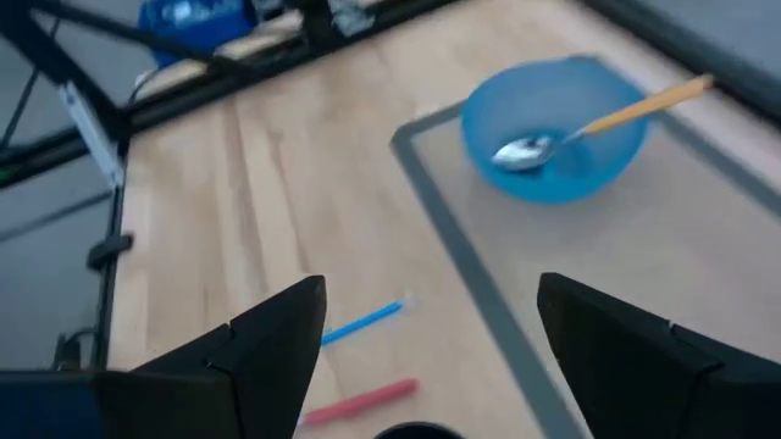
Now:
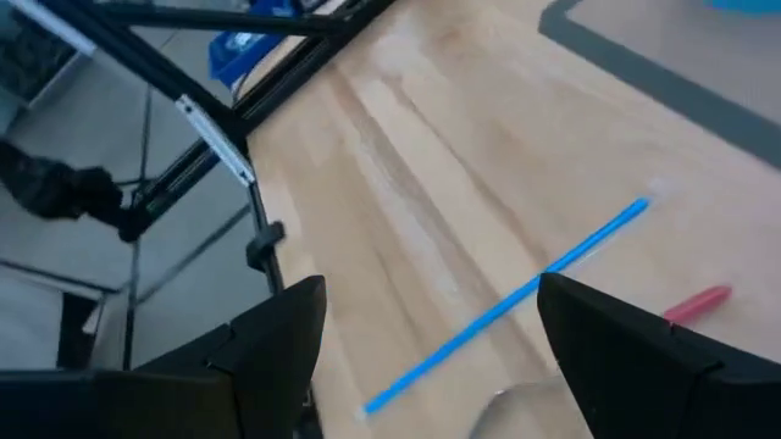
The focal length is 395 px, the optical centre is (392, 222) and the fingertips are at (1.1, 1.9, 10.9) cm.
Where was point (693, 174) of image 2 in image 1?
[433, 296]
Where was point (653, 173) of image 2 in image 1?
[411, 286]
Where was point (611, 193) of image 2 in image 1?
[382, 291]
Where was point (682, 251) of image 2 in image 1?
[405, 349]
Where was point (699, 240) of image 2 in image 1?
[417, 344]
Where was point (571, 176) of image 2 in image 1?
[364, 269]
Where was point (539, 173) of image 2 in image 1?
[345, 260]
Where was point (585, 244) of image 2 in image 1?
[352, 325]
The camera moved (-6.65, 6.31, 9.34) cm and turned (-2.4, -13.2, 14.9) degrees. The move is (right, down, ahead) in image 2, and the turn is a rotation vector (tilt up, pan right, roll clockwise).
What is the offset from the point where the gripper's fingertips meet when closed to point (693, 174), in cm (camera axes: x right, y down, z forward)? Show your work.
Match in image 1: (433, 296)
Lens distortion: small
Corrected for the turn = (433, 296) rotated by (2.4, 13.2, -14.9) degrees = (544, 257)
Shift in x = 544 - 693 = -149 px
Pixels from centre = 544 - 392 = 152 px
Depth = (focal length × move right - pixels from centre × move ahead) / shift = (395 × (-6.65) - 152 × 9.34) / (-149) = (-2626.75 - 1419.68) / (-149) = -4046.43 / (-149) = 27.2 cm
Right of the camera ≈ 21.0 cm
Down from the camera ≈ -3.3 cm
Offset = (right, down, depth) - fingertips = (21.0, -3.3, 27.2) - (1.1, 1.9, 10.9) = (19.9, -5.2, 16.3) cm
Between the fingers? no
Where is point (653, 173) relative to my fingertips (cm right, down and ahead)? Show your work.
Match in image 1: (411, 286)
Lens distortion: small
Corrected for the turn = (411, 286) rotated by (2.4, 13.2, -14.9) degrees = (518, 252)
Shift in x = 518 - 653 = -135 px
Pixels from centre = 518 - 392 = 126 px
Depth = (focal length × move right - pixels from centre × move ahead) / shift = (395 × (-6.65) - 126 × 9.34) / (-135) = (-2626.75 - 1176.84) / (-135) = -3803.59 / (-135) = 28.2 cm
Right of the camera ≈ 18.9 cm
Down from the camera ≈ -3.5 cm
Offset = (right, down, depth) - fingertips = (18.9, -3.5, 28.2) - (1.1, 1.9, 10.9) = (17.8, -5.4, 17.3) cm
Between the fingers? no
